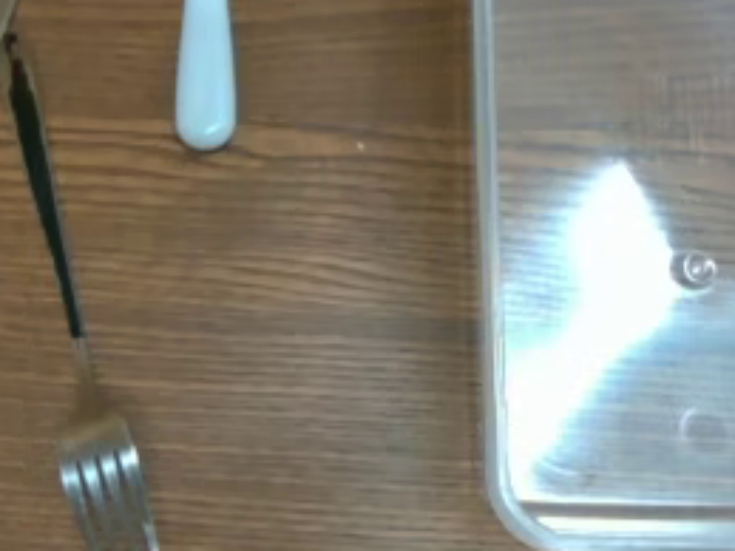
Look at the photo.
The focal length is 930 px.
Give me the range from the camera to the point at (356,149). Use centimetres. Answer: Around 34.3 centimetres.
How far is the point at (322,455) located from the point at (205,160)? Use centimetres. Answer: Around 11.5 centimetres.
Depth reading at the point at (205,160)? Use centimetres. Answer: Around 34.1 centimetres.
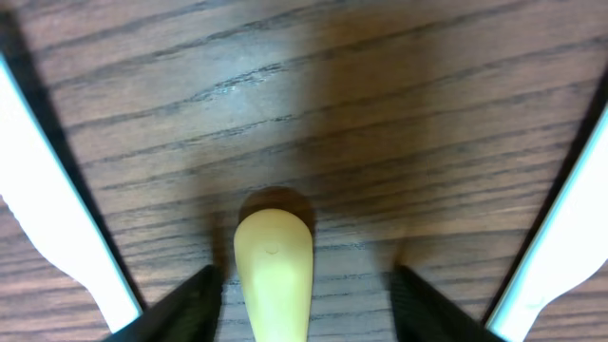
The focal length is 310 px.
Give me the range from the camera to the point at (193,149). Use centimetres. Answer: Around 8.3 centimetres.
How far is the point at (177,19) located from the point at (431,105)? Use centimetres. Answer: Around 6.4 centimetres.
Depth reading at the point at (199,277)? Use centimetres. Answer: Around 8.1 centimetres.
